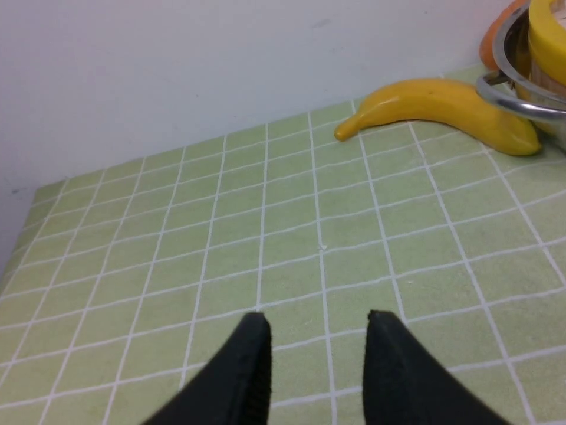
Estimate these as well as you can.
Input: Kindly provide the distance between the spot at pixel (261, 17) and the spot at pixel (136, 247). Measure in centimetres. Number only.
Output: 24.5
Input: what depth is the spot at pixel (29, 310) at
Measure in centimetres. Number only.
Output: 43.6
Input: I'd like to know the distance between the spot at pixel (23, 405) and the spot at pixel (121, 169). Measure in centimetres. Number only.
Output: 29.4
